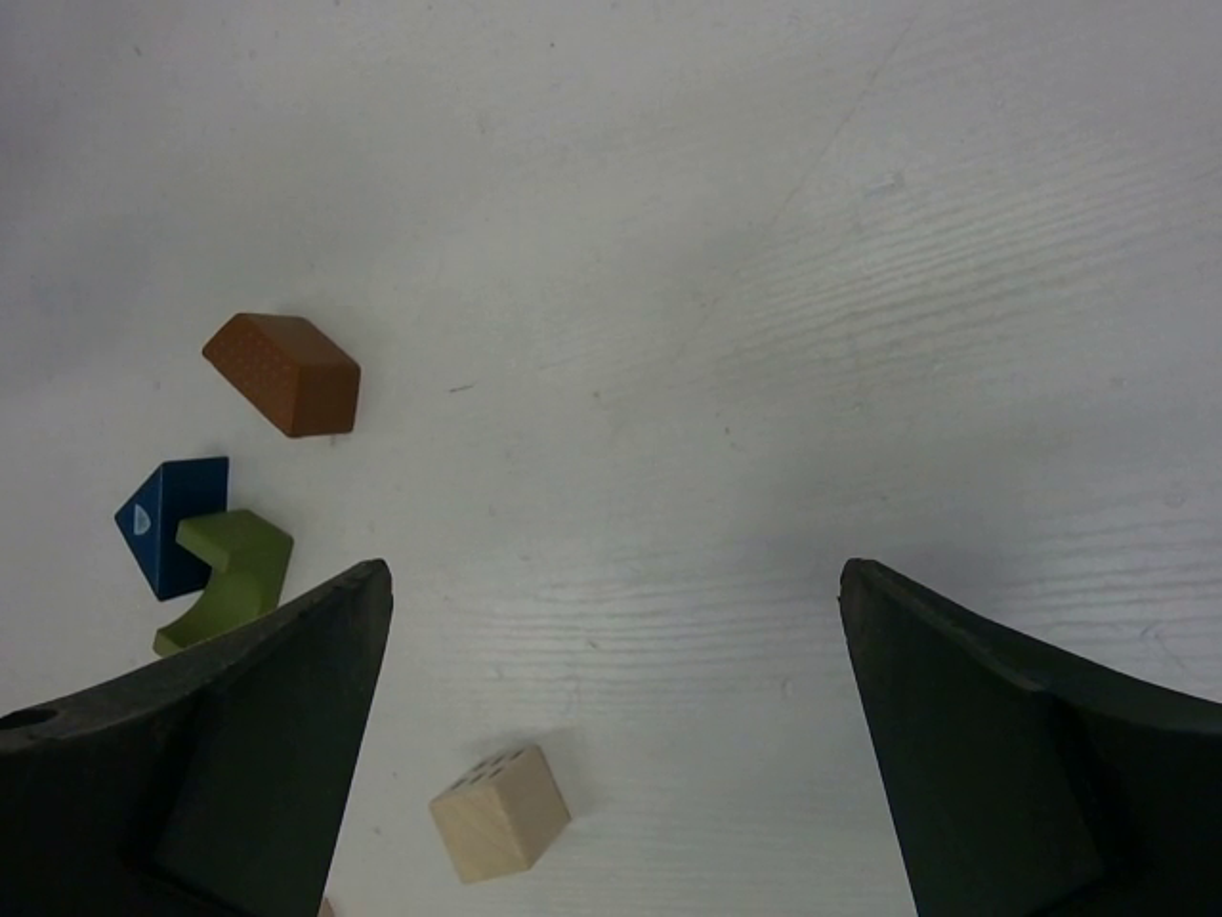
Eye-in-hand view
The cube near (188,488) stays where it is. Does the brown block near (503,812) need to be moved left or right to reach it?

Left.

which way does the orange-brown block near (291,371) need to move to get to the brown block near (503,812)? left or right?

Right.

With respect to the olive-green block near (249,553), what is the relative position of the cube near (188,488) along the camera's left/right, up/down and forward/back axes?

Left: 1.2 inches; up: 1.0 inches; forward: 0.4 inches.

